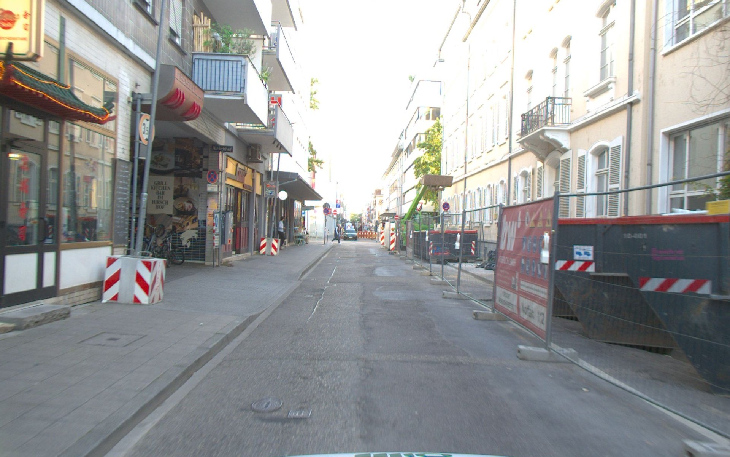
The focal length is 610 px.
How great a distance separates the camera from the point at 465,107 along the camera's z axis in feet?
136

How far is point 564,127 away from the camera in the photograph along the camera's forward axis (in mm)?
20701

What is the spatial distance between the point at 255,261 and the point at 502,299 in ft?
45.6

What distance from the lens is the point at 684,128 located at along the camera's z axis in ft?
47.2

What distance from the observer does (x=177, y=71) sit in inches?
515

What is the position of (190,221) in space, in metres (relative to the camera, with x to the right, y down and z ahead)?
(-5.96, -0.10, 20.27)

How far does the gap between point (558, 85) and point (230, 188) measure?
1268 centimetres

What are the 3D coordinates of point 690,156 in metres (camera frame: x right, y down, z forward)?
(7.33, -1.49, 14.09)

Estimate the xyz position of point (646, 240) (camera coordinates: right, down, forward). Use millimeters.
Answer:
(2890, 161, 6444)

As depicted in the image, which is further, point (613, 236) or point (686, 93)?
point (686, 93)

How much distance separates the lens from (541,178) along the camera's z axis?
2363cm

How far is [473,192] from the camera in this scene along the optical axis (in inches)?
1493

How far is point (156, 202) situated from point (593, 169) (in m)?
14.0

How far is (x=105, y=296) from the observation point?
10.6 meters

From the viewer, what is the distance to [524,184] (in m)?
27.1

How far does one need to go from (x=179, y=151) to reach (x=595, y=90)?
43.7 ft

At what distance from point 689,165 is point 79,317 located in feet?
47.1

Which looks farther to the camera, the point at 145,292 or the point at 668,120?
the point at 668,120

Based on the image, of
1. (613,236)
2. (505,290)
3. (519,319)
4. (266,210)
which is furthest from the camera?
(266,210)

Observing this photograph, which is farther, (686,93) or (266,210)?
(266,210)

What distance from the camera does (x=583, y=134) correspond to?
19.7m

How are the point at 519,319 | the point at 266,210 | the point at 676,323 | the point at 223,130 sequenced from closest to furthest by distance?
the point at 676,323 → the point at 519,319 → the point at 223,130 → the point at 266,210

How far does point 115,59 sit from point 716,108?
1192 centimetres
